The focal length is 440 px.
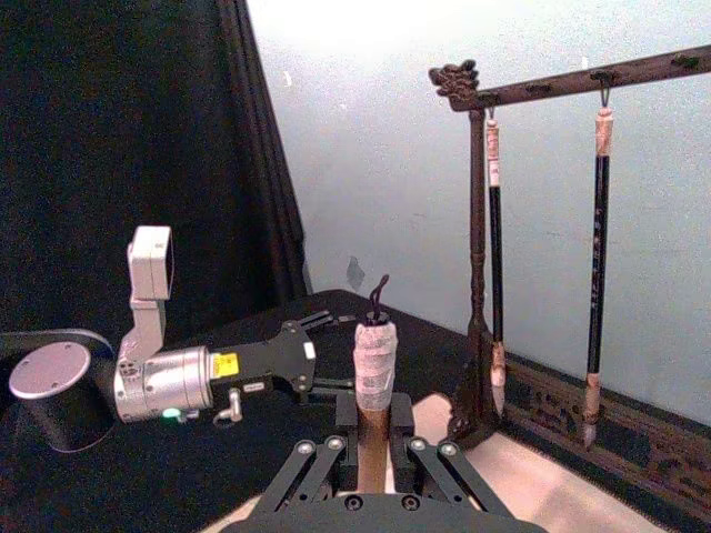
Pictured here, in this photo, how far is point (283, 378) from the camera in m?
0.395

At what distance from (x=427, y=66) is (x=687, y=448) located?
523mm

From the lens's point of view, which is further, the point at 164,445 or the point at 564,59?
the point at 164,445

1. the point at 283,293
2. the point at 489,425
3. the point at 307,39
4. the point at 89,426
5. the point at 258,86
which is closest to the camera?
the point at 89,426

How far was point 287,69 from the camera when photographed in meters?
0.896

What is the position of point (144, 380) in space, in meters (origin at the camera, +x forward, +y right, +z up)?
(0.373, -0.178, -0.097)

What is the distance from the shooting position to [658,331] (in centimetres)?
45.6

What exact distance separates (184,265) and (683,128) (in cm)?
89.0

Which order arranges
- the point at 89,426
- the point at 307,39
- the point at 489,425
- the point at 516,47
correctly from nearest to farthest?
the point at 89,426, the point at 489,425, the point at 516,47, the point at 307,39

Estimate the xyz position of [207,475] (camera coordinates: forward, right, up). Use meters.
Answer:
(0.464, -0.156, -0.223)

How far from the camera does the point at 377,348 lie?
14.1 centimetres

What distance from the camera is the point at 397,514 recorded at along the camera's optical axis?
9.3 cm

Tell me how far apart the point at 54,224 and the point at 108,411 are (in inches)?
23.52

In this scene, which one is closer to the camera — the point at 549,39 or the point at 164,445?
the point at 549,39

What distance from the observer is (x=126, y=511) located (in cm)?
43.4

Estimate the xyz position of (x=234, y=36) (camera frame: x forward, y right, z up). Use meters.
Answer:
(0.932, -0.254, 0.496)

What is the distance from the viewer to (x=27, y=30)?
756mm

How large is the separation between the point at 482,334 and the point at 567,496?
15.5 centimetres

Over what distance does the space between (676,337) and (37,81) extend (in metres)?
1.033

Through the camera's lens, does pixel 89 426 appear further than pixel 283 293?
No

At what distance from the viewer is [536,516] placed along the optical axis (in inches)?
14.33

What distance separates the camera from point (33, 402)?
33.6cm

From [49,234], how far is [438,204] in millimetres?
717
